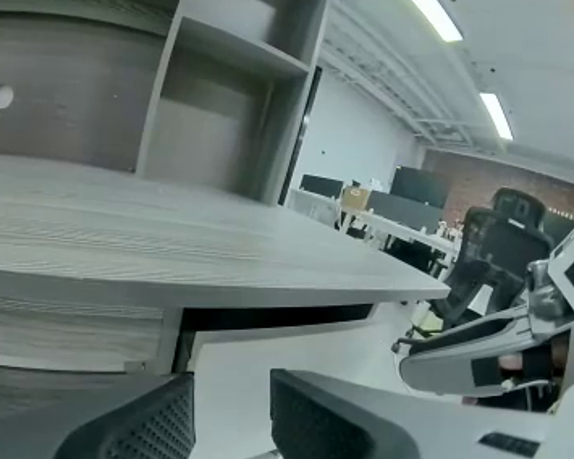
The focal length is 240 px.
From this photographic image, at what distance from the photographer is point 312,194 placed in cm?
321.8

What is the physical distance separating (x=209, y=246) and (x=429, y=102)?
4509 millimetres

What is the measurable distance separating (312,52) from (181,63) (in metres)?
0.252

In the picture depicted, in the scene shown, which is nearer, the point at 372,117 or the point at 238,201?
the point at 238,201

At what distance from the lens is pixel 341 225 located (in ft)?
9.549

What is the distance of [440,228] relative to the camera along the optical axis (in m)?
2.089

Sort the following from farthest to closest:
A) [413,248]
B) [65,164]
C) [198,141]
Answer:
[413,248], [198,141], [65,164]

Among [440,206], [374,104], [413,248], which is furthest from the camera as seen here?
[374,104]

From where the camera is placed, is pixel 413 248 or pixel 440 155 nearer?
pixel 413 248

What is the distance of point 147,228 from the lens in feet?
0.422

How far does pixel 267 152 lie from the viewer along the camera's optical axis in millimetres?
514

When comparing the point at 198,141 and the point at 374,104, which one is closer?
the point at 198,141

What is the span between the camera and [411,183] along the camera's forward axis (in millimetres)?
2373

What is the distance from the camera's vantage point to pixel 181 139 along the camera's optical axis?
45.4cm

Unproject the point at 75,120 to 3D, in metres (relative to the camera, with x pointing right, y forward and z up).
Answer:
(-0.373, 0.331, 0.216)

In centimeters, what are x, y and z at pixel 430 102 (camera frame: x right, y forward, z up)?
(225.6, 349.8, 195.6)

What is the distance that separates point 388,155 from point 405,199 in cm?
264.8

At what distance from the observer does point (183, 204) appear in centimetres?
23.5

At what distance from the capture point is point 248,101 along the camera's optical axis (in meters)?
0.508

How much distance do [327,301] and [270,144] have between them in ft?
1.428

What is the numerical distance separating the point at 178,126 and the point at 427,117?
16.548 ft

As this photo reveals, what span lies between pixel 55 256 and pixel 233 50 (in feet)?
1.520

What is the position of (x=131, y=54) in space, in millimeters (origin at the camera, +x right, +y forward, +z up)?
(-268, 352, 340)
